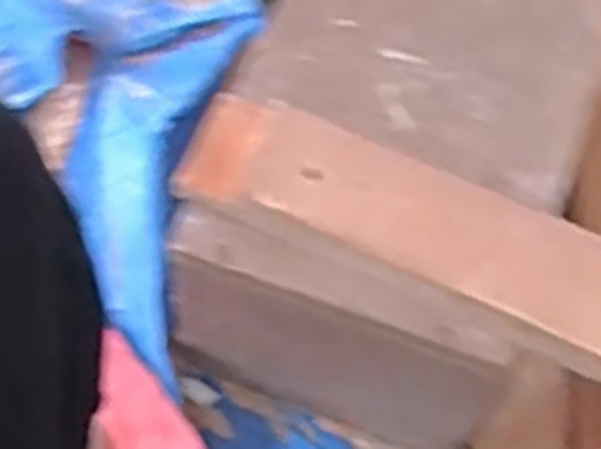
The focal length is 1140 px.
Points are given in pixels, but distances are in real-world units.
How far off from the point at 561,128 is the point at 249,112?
190mm

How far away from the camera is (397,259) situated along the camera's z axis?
61.5 centimetres

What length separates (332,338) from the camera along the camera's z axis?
68.2 centimetres

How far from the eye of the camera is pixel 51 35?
0.912 meters

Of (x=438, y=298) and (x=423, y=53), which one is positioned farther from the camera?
(x=423, y=53)

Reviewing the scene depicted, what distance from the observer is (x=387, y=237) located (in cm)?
61.6

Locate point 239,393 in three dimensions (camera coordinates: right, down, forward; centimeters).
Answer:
(-4.3, 12.0, 81.2)

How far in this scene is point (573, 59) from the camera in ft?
2.308

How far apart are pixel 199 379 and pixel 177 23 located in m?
0.298

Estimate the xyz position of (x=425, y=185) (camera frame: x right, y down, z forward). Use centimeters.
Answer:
(6.7, -2.1, 61.7)

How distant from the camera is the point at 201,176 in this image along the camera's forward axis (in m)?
0.633

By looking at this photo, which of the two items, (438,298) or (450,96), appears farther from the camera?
(450,96)

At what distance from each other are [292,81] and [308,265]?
124 mm

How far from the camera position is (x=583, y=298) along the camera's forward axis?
0.599 m

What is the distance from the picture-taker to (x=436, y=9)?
69.9 cm

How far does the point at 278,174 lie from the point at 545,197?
163 millimetres

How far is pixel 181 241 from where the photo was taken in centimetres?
64.8

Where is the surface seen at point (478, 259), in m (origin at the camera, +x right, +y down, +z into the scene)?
(0.093, 0.019, 0.609)

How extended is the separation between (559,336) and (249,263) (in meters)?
0.169

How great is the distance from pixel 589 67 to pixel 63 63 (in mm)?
417
